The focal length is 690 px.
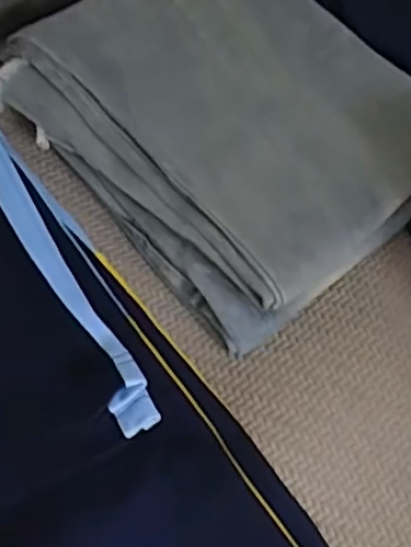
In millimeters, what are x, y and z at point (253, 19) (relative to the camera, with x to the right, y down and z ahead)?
(33, -173, 481)

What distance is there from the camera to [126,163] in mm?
440

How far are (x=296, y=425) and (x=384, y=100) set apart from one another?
0.752ft

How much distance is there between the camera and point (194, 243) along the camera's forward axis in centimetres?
42.2

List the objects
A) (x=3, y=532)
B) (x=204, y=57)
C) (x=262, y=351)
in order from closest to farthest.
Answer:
(x=3, y=532) < (x=262, y=351) < (x=204, y=57)

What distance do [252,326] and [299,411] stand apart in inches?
2.28

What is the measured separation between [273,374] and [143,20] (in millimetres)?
252

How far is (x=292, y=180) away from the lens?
442mm

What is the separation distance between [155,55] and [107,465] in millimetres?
268

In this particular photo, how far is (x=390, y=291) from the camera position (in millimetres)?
447

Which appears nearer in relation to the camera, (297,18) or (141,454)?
(141,454)

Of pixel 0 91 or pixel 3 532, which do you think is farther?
pixel 0 91

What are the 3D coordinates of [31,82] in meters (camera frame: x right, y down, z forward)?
(-0.111, -0.122, 0.461)

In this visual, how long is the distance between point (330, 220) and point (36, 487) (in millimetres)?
235

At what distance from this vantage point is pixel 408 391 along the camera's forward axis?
41.2 centimetres

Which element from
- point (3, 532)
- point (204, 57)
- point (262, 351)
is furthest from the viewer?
point (204, 57)

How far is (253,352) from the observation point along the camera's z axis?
1.394 ft

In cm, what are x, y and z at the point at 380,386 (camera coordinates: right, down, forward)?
(10.7, 6.9, 41.3)

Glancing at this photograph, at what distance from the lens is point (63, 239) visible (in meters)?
0.428

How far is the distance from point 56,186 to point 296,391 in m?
0.210

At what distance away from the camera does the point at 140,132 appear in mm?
449

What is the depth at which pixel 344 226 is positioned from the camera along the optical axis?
1.433 ft

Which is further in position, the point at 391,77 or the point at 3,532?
the point at 391,77
